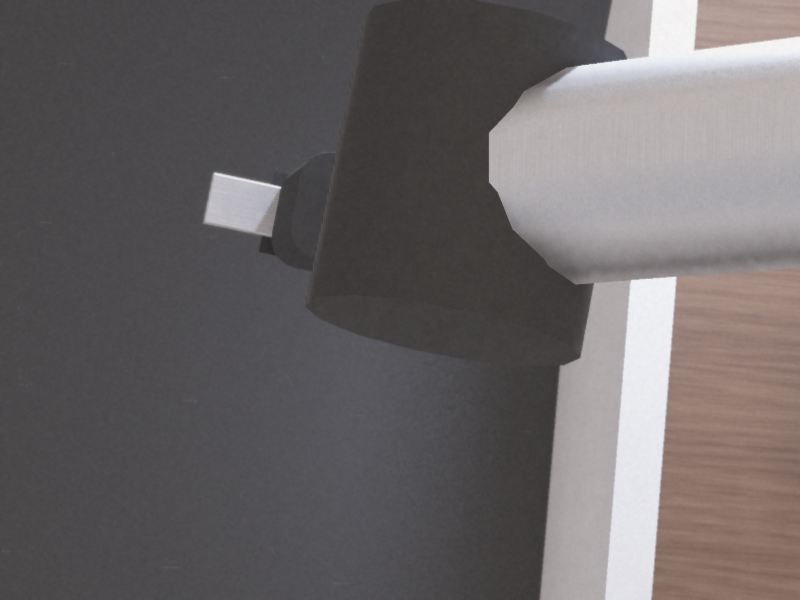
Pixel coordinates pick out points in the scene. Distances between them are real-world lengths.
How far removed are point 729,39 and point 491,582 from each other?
96.4cm

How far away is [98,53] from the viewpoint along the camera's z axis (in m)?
2.38

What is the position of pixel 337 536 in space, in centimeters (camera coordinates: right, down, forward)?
(-5.8, 21.8, 228.3)

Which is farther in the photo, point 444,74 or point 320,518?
point 320,518

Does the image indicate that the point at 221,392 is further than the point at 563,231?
Yes

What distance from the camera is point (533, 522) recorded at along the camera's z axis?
7.484ft

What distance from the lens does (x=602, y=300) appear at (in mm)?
1429

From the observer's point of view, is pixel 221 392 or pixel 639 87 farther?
pixel 221 392

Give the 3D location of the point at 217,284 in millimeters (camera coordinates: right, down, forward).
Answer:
(-172, -15, 2332)

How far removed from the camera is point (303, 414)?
230.6cm

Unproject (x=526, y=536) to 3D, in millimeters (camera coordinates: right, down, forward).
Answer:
(116, 218, 2279)

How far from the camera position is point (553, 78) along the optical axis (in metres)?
0.77

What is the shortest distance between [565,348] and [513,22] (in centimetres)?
10.4

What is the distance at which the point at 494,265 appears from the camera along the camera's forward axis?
760mm

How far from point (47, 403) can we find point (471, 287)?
1.60m

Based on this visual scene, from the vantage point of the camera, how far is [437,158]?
765 millimetres

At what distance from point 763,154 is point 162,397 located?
1.64 meters

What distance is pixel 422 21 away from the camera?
0.78 metres

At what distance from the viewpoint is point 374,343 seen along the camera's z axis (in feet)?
7.60

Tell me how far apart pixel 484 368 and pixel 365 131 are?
1.53m

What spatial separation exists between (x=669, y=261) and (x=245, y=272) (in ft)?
5.25
